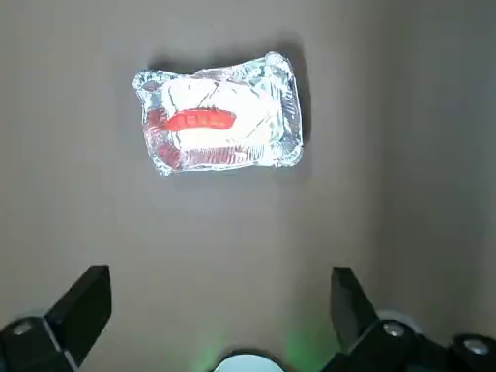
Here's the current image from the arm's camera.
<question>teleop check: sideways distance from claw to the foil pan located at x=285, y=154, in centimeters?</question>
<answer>6.1 centimeters right.</answer>
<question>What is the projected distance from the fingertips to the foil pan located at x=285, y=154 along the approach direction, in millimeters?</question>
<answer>377 millimeters.</answer>
